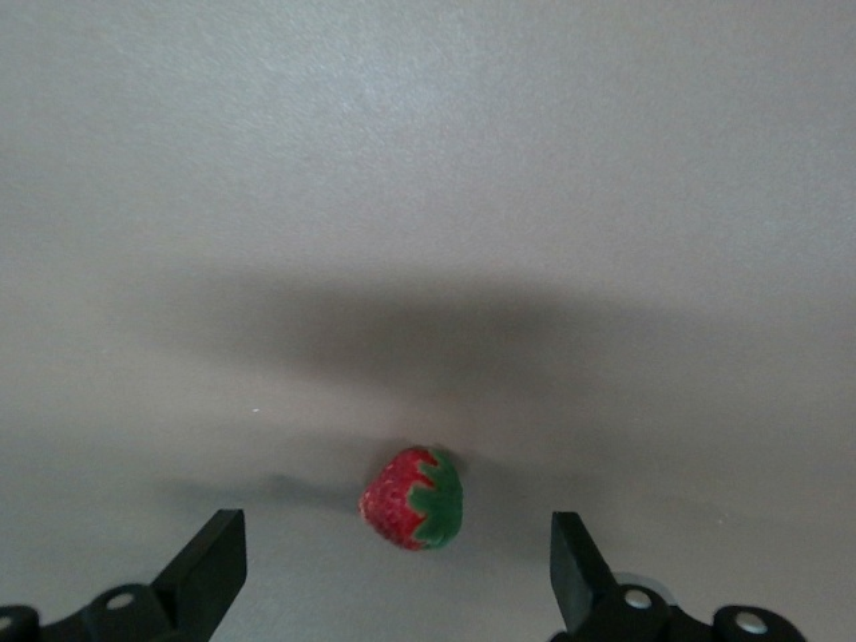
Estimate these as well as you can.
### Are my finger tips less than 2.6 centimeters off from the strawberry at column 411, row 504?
Yes

